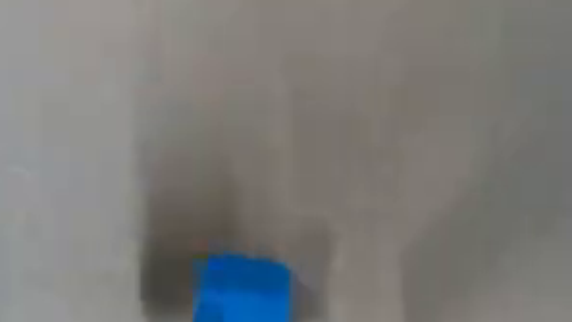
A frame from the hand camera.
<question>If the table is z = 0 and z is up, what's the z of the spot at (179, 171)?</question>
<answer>0.0 centimetres.</answer>
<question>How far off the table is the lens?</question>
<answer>16.5 centimetres.</answer>
